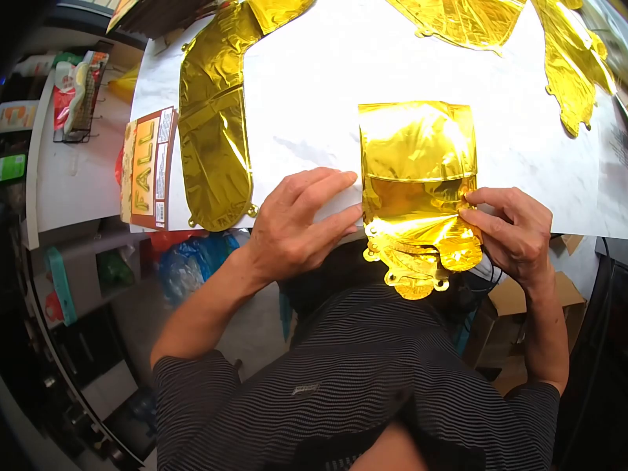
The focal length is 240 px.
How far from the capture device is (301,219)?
0.219 metres

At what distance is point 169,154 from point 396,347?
0.426 metres

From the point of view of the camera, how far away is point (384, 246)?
252mm

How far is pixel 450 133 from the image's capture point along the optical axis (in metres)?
0.213

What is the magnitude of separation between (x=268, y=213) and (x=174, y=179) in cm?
20.9

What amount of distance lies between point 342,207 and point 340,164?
49mm

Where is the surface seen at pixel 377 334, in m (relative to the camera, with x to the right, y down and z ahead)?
(0.084, 0.133, 0.299)

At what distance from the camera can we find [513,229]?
0.588 feet

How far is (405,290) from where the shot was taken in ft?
0.727

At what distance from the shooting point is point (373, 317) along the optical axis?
0.336 m

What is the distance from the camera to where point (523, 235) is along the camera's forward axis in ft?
0.559

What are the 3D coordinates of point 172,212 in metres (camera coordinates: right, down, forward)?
(-0.229, -0.040, 0.340)

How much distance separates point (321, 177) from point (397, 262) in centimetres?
11.6

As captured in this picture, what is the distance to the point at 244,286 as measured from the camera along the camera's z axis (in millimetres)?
282

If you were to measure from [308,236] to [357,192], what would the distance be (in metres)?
0.084

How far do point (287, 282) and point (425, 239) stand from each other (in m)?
0.359

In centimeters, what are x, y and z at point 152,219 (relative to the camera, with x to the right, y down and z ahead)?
(-27.5, -3.1, 34.5)

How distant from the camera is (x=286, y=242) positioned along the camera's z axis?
228 millimetres
